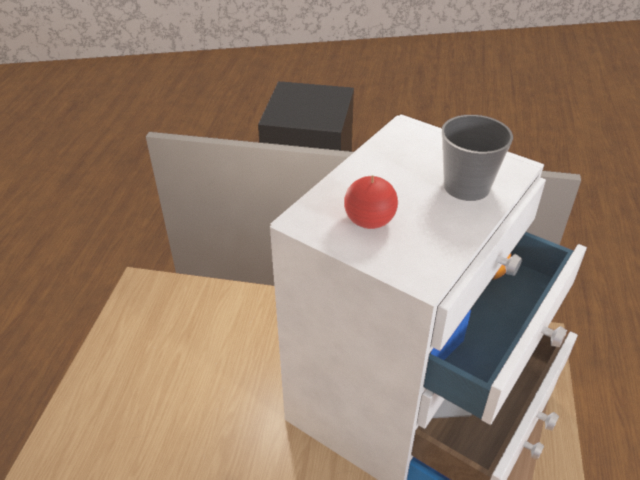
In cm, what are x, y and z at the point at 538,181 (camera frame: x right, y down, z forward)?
(30.4, -8.1, 88.7)

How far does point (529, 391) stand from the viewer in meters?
1.021

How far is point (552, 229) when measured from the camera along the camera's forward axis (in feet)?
4.554

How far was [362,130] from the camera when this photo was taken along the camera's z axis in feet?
9.694

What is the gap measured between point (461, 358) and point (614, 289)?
1.579 metres

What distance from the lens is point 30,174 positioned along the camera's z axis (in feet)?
8.901

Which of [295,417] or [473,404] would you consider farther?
[295,417]

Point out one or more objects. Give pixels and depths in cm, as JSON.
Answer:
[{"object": "cup", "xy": [468, 166], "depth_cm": 79.1}]

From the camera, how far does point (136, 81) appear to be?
3.309m

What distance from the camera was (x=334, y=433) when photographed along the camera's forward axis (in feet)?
3.330

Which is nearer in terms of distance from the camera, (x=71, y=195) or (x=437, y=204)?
(x=437, y=204)

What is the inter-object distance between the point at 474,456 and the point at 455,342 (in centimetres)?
20.4

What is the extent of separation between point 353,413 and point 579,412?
116.8 centimetres

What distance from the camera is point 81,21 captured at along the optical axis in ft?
11.068

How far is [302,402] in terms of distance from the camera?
102.1 cm

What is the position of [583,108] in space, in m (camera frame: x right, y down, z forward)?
(1.277, -0.637, 3.090)

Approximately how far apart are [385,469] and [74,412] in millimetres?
546

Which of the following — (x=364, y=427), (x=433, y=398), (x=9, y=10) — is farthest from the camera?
(x=9, y=10)
